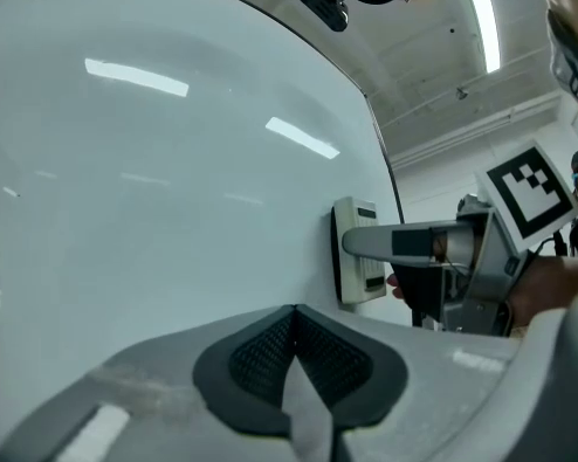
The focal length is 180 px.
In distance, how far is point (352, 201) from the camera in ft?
0.630

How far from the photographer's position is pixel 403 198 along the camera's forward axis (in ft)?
8.634

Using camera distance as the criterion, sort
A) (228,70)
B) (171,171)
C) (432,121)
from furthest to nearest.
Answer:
(432,121) > (228,70) > (171,171)

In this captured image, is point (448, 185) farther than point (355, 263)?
Yes

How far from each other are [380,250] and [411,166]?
317.8 centimetres

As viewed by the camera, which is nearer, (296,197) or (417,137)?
(296,197)

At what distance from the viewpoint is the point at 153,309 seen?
0.098 m

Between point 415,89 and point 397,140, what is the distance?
903 millimetres

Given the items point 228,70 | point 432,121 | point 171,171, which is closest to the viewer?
point 171,171

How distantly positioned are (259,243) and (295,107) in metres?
0.205

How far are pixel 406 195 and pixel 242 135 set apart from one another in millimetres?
3162

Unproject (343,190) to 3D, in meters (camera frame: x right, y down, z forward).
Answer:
(0.082, -0.060, 0.253)

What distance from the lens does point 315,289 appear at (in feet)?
0.620

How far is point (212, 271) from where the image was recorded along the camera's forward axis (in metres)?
0.128

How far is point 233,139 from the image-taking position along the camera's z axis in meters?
0.154

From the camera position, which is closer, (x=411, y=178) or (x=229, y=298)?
(x=229, y=298)

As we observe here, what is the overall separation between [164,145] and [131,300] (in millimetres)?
118

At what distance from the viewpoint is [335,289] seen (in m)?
0.209

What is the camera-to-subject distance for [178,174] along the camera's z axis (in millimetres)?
120

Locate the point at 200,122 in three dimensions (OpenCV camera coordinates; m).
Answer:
(-0.082, -0.099, 0.134)

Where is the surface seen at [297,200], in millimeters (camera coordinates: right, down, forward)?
(10, -34, 193)

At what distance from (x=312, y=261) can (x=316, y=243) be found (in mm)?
21

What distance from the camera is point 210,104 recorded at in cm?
14.1
